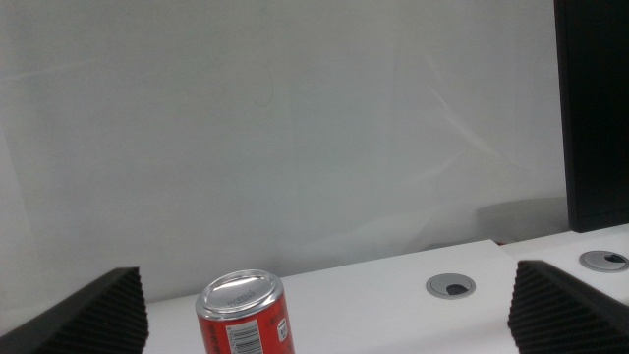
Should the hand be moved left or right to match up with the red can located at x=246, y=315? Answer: left
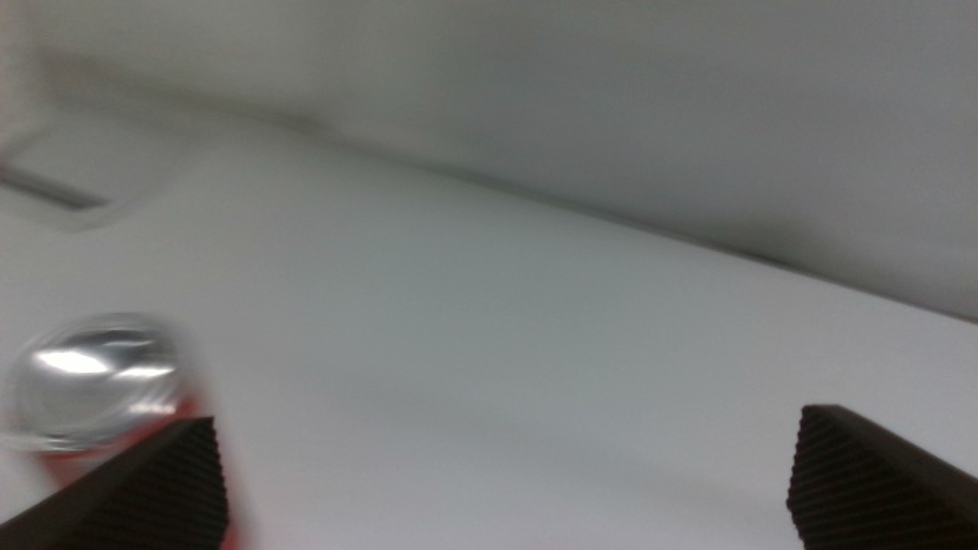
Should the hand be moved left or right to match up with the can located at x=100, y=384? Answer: left
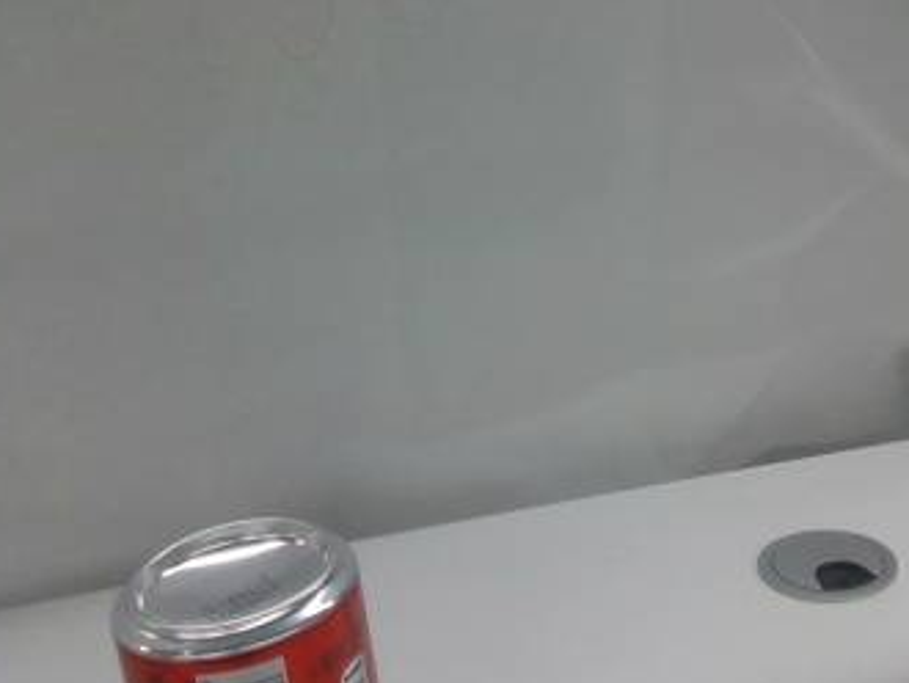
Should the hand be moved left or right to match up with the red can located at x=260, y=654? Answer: left
